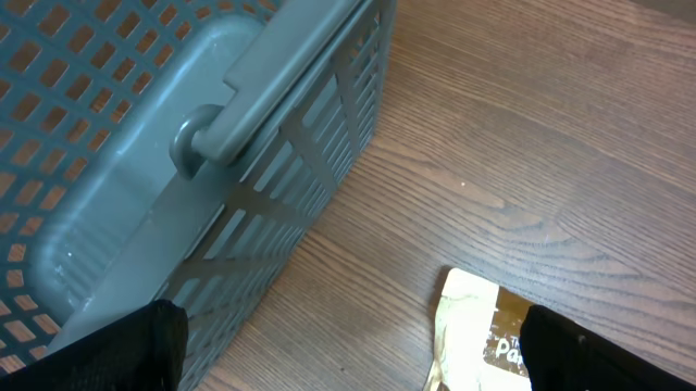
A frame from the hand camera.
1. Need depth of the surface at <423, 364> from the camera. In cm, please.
32.7 cm
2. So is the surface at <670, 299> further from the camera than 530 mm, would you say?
no
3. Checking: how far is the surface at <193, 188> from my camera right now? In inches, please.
3.8 in
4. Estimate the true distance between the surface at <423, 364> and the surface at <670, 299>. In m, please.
0.227 m
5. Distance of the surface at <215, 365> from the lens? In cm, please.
35.0 cm
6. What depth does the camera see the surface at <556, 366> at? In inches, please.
3.2 in
